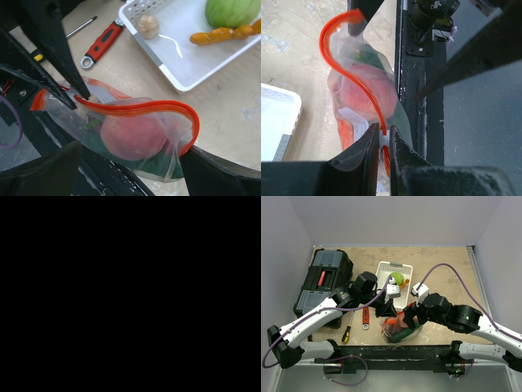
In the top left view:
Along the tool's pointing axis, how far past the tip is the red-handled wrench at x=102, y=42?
About 31.6 cm.
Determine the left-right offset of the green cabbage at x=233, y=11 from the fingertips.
19.0 cm right.
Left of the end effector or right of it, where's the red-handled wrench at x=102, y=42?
Left.
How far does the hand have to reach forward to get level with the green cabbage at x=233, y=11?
About 25.7 cm.
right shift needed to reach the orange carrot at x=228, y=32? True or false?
True.
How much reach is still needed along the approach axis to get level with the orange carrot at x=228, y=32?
About 24.5 cm.
